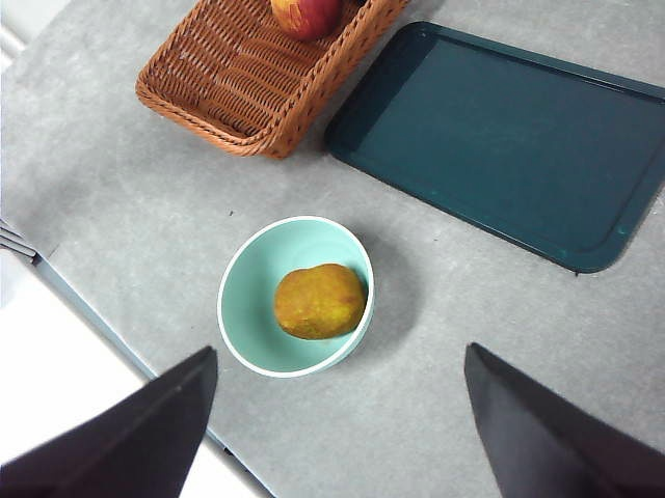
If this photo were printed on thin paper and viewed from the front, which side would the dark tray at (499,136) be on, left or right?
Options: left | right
right
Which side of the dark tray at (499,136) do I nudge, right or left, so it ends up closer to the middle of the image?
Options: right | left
right
